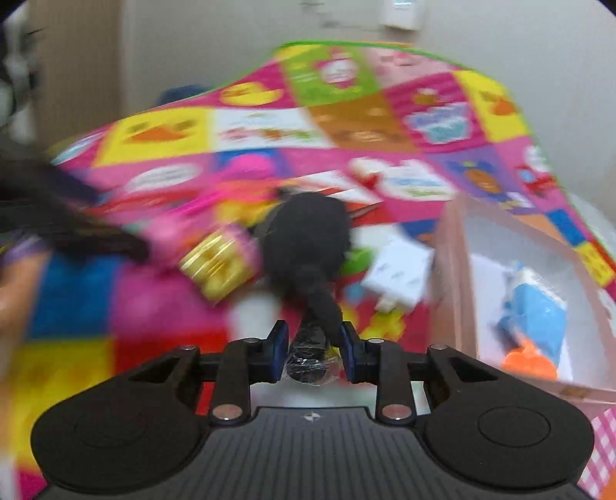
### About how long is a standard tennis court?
A standard tennis court is about 23.8 metres long.

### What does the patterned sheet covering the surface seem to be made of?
It looks like printed fabric.

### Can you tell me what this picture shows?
A black gripper reaches over a brightly coloured patchwork-patterned cloth with assorted small items on it, next to an open box with a blue and white item and something orange inside.

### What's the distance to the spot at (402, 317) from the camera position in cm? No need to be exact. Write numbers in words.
Twenty-two centimetres.

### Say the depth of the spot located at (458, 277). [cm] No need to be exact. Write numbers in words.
Nineteen centimetres.

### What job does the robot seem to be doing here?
It seems to be picking up small items, perhaps to put them in the open box nearby.

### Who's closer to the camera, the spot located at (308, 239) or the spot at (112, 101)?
The spot located at (308, 239).

